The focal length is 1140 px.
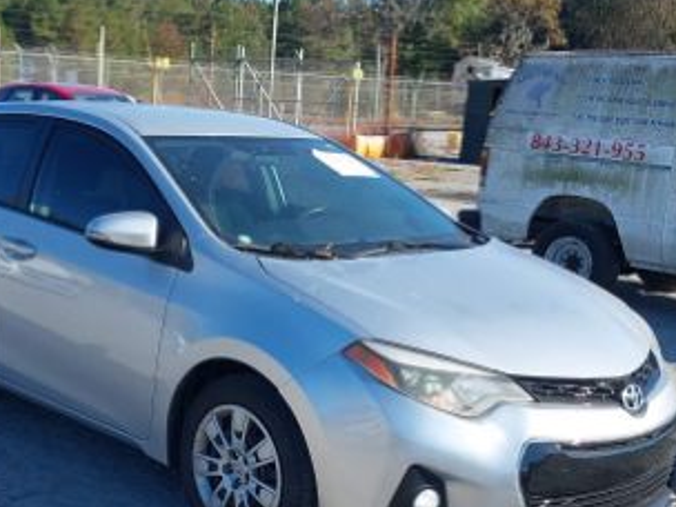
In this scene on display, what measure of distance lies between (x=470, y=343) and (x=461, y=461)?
1.38 feet

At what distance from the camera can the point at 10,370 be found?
5015 millimetres

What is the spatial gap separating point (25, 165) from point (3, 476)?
56.5 inches

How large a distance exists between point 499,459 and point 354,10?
5897 cm

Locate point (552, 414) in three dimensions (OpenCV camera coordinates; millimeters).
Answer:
(701, 530, 3774)

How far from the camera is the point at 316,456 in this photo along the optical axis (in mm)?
3777

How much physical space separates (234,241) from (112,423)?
92 cm

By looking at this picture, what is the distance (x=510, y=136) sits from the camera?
10.0 metres

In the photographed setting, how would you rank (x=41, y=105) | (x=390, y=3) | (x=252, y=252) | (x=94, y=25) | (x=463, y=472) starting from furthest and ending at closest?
(x=94, y=25)
(x=390, y=3)
(x=41, y=105)
(x=252, y=252)
(x=463, y=472)

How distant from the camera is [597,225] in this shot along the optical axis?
951 centimetres

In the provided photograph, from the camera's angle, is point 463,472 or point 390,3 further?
point 390,3

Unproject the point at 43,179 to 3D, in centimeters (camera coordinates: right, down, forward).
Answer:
(-133, -34, 509)

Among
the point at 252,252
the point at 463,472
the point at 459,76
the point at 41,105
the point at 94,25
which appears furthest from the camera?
the point at 94,25

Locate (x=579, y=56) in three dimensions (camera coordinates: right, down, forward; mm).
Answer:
(2014, -1646, 9787)

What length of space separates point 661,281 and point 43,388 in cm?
699

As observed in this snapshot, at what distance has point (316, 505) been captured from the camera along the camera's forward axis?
3839 mm

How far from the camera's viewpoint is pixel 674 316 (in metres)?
9.48

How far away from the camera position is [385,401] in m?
3.67

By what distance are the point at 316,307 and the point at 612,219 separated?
591cm

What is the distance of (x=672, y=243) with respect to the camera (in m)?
8.99

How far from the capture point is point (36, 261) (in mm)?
4842

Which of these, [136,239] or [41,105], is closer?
[136,239]

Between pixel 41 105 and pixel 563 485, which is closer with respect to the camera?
pixel 563 485
